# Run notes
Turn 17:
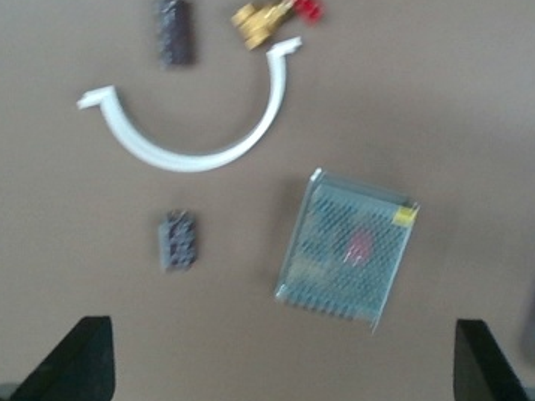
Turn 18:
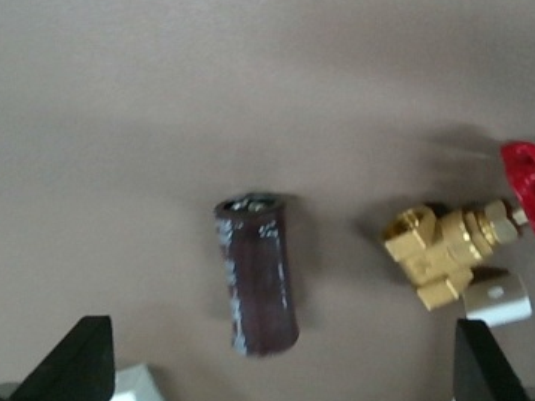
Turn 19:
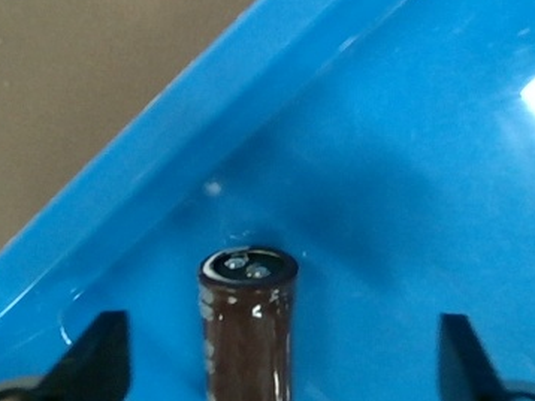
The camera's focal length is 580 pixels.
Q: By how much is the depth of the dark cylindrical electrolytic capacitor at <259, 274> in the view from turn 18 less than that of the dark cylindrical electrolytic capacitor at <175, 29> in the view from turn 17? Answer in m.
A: 0.287
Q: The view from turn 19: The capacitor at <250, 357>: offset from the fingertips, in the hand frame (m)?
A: 0.009 left, then 0.000 down, then 0.003 back
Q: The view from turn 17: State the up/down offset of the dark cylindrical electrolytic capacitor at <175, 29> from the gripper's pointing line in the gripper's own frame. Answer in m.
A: 0.121 up
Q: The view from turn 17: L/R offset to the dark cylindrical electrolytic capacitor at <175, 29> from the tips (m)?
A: 0.119 left
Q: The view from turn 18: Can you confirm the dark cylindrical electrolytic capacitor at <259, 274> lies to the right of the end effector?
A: nope
